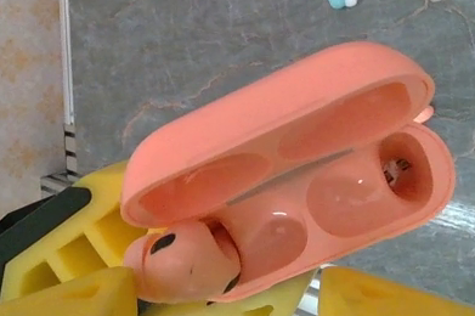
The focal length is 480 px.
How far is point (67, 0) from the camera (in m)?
0.630
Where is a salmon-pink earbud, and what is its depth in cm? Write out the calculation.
Position in the image: (190, 261)
Edge pixels: (170, 228), (195, 299)
Size in pixels = √((195 − 170)² + (299 − 228)²) = 75 px
True size ≈ 1.5 cm
Depth = focal length × true size ÷ size in pixels = 480 × 1.5 ÷ 75 = 9.6 cm
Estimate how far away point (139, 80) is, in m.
0.566
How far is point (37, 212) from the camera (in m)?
0.109
